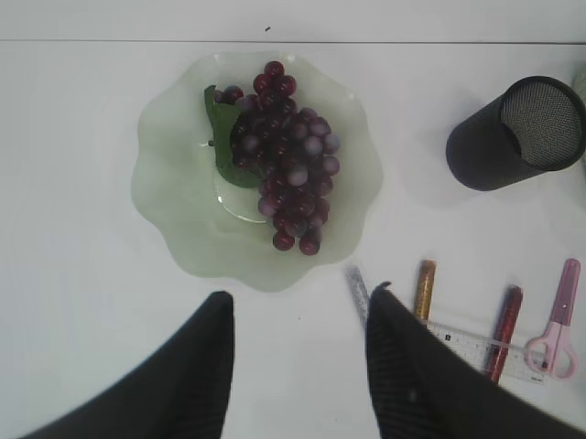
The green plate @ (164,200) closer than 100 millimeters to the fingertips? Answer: nope
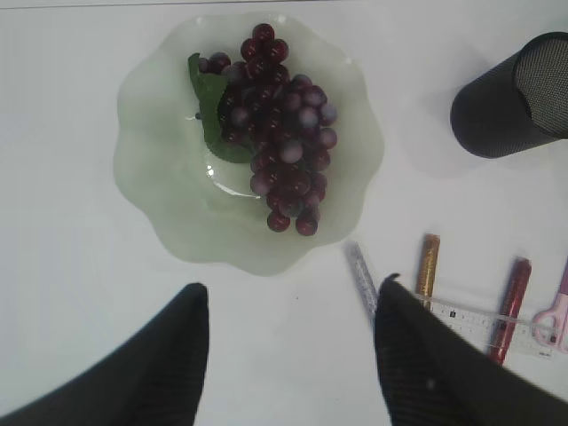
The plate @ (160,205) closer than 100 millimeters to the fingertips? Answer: nope
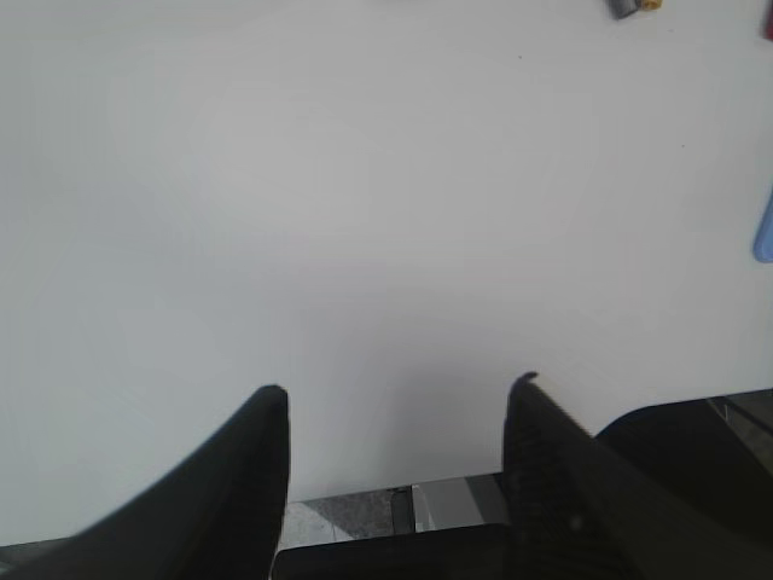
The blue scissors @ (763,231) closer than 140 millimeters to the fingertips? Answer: nope
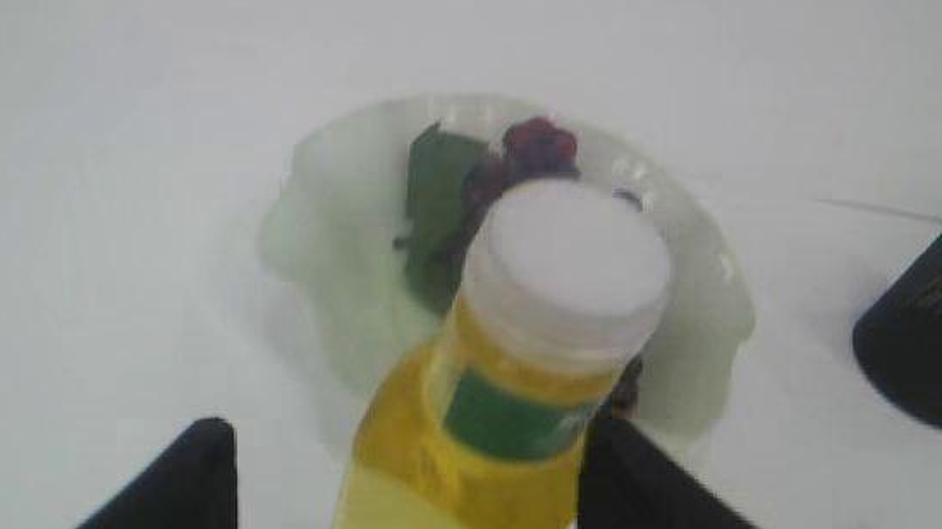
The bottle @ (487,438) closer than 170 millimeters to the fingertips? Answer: yep
